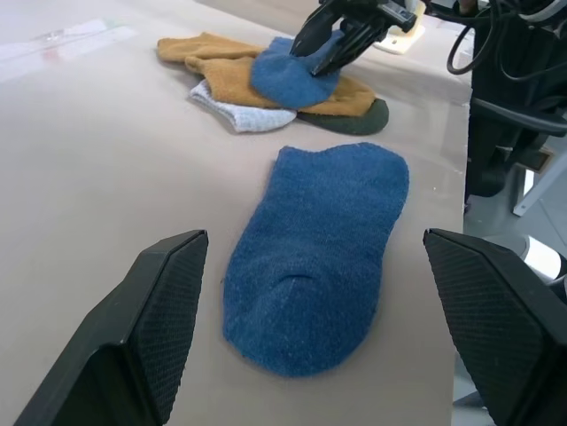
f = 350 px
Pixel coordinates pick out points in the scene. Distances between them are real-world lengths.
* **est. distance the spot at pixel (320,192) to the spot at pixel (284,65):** 135 millimetres
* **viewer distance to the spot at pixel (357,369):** 151 millimetres
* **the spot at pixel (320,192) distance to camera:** 222 millimetres
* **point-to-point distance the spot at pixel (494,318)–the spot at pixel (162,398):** 68 millimetres
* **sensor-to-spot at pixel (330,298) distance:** 158 millimetres
